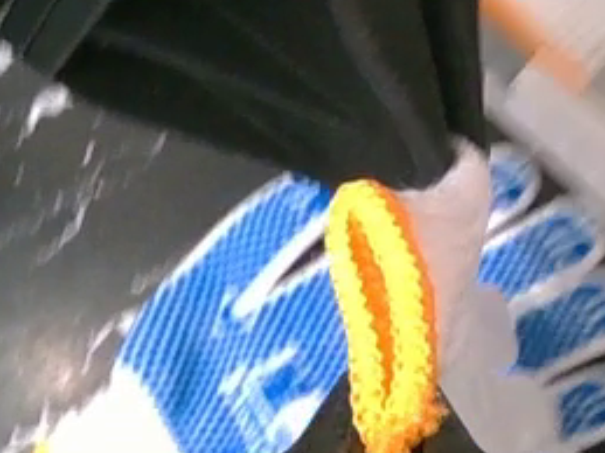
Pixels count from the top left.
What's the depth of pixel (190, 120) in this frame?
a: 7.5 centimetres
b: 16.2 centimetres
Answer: b: 16.2 centimetres
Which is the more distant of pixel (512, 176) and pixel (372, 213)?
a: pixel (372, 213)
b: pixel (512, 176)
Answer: b: pixel (512, 176)
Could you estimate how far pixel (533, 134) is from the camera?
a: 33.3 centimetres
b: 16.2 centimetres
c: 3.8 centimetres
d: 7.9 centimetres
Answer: a: 33.3 centimetres
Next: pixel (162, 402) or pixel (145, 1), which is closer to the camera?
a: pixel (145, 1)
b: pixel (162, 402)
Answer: a: pixel (145, 1)
